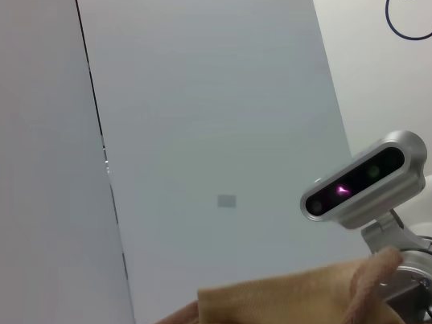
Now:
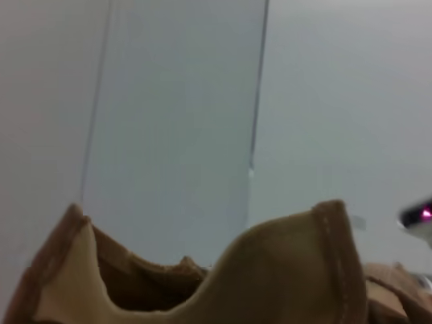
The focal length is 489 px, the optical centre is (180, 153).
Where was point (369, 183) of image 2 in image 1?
[232, 157]
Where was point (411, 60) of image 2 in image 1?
[237, 25]
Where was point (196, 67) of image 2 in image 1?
[17, 81]
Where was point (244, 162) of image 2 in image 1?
[103, 169]
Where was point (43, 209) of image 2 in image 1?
out of view
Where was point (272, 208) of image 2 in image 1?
[145, 209]
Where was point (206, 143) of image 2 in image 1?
[54, 163]
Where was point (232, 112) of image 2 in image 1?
[75, 120]
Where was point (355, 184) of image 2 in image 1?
[218, 162]
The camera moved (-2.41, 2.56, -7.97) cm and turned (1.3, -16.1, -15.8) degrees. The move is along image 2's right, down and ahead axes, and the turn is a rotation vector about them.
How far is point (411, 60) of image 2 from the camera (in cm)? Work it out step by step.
Same point in image 1: (237, 25)
Lens distortion: small
With the camera's turn undone = (237, 25) rotated by (-1.3, 16.1, 15.8) degrees = (418, 68)
Parallax in y = 68 - 60 = 8 px, too small to triangulate
Estimated depth: about 82.7 cm
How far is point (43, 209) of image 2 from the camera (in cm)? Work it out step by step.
Same point in image 1: out of view, so can't triangulate
Estimated depth: about 57.8 cm
